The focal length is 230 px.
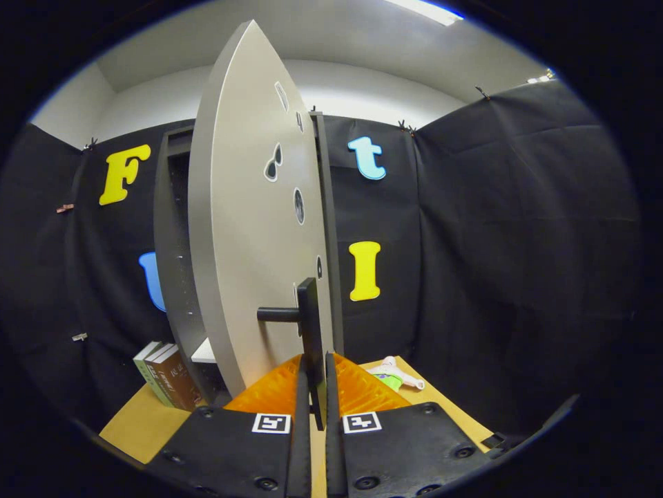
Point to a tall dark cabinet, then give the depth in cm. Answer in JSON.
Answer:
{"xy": [174, 248], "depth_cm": 41.5}

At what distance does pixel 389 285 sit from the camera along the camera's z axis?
1057 millimetres

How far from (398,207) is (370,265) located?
35.3cm

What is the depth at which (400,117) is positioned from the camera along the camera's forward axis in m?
1.118

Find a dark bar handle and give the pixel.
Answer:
[309, 326]

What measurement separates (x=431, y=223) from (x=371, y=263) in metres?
0.379

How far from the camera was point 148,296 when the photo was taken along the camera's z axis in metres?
0.617

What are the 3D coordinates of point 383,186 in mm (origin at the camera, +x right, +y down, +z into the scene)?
(253, -345, 1034)

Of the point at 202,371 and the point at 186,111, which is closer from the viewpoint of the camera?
the point at 202,371

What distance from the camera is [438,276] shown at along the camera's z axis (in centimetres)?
100.0

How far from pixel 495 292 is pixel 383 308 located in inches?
21.50

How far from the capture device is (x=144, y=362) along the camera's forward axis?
1.243 feet

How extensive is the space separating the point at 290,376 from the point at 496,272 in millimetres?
865

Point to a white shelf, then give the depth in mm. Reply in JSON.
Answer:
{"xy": [204, 352], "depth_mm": 421}

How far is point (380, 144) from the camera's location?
1.038 metres

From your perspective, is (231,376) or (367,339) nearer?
(231,376)

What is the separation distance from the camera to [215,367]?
0.497 m

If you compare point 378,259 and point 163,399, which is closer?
point 163,399

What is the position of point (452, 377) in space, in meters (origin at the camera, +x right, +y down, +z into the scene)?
(0.615, 0.712, 0.827)

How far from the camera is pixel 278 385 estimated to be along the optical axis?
0.090m

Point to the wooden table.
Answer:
(148, 421)
